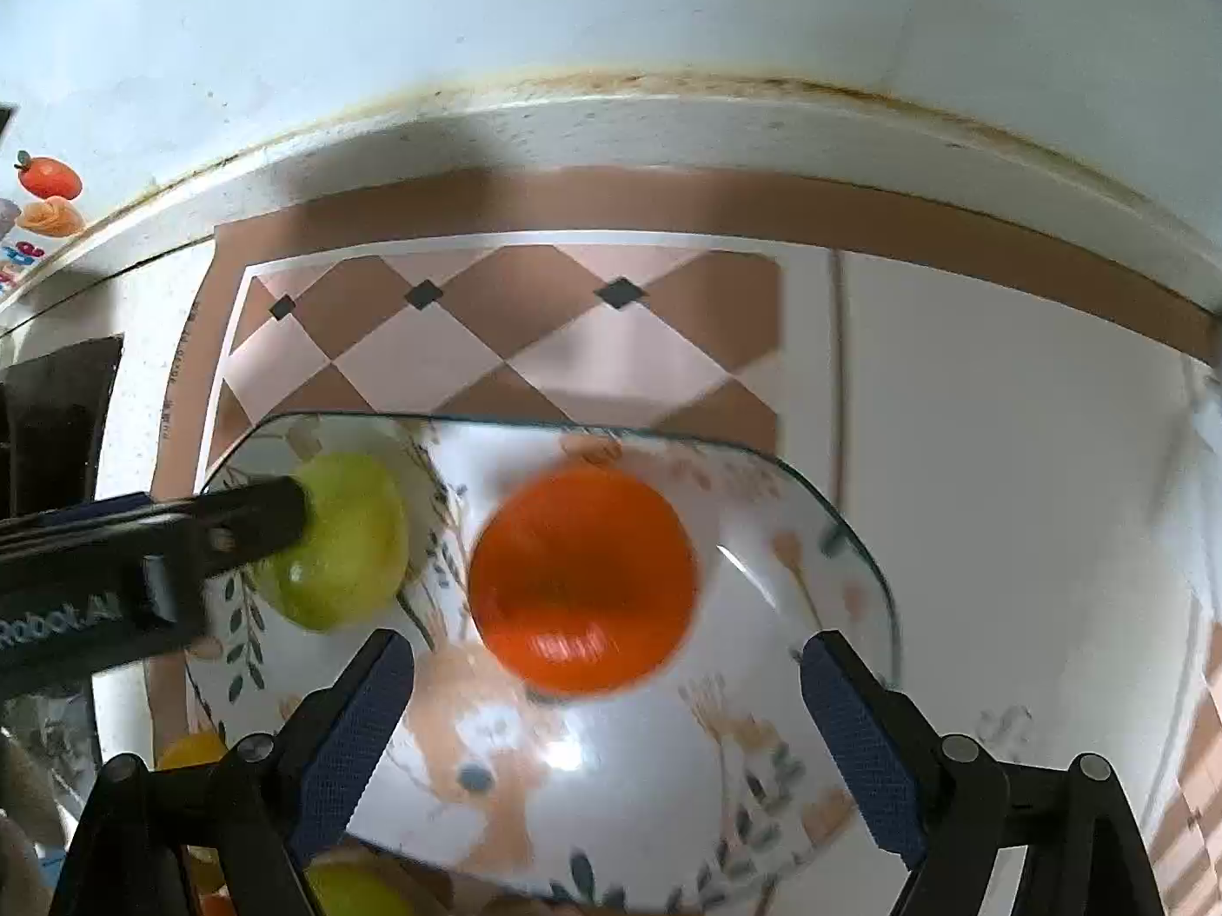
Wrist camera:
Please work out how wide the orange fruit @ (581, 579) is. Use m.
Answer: Somewhere near 0.060 meters.
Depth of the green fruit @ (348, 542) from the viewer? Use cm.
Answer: 14.3 centimeters, roughly.
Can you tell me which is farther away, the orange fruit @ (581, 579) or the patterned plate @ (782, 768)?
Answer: The patterned plate is the more distant one.
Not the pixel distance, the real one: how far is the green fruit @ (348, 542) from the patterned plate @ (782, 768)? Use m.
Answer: That's roughly 0.154 meters.
